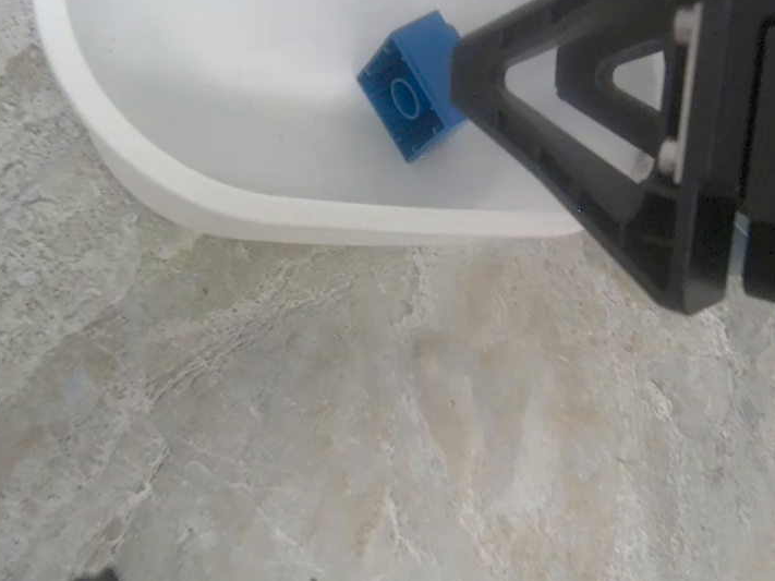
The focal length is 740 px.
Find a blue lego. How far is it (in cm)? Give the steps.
Pixel: (407, 71)
Edge pixels: (393, 33), (452, 130)
Span in pixels = sqrt((452 - 393)^2 + (130 - 33)^2) = 114 px
Real span: about 3.2 cm
Depth = focal length * real span / span in pixels = 740 * 3.2 / 114 = 20.8 cm
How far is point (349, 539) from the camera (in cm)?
20.6
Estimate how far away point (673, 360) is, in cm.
27.9
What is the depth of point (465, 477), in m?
0.228
